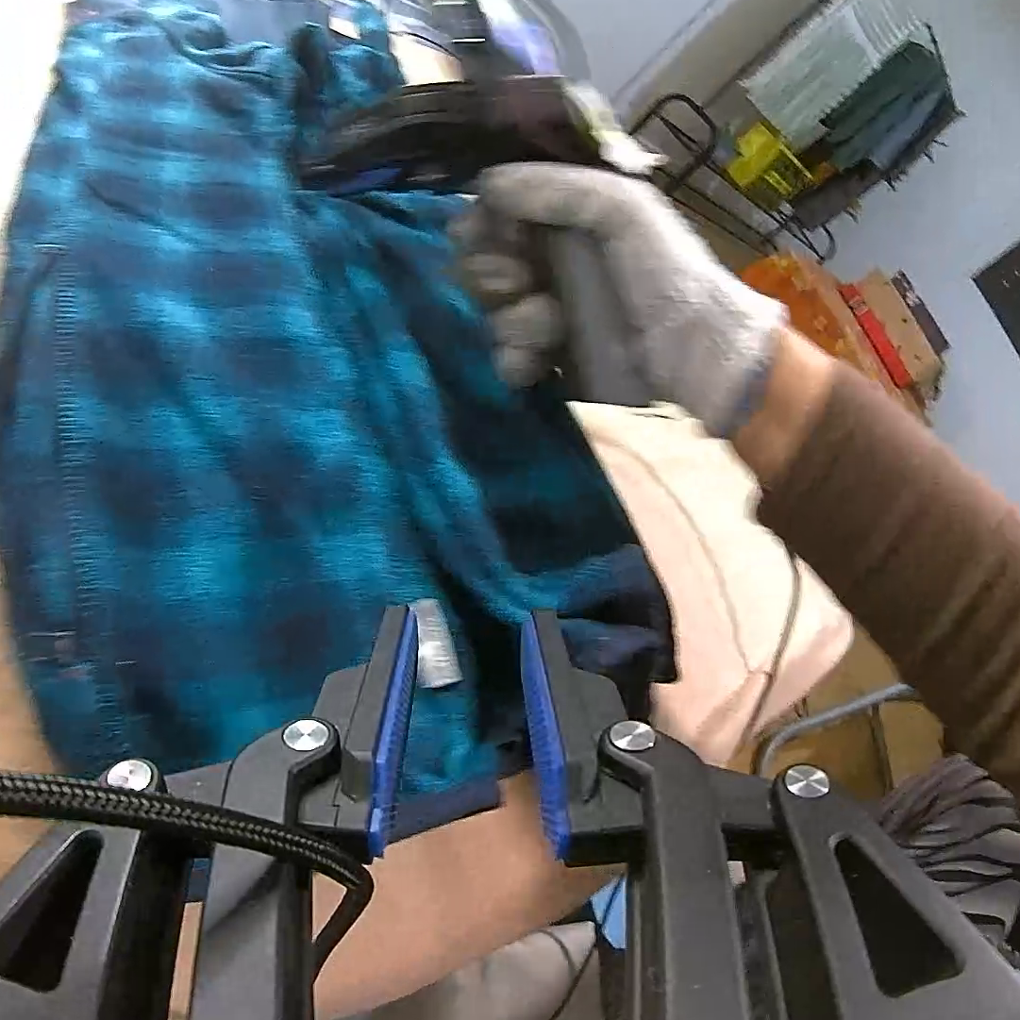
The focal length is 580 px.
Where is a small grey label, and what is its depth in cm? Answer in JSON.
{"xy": [436, 647], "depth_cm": 18.4}
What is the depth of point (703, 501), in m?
0.39
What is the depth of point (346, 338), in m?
0.23
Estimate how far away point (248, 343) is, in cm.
20.5
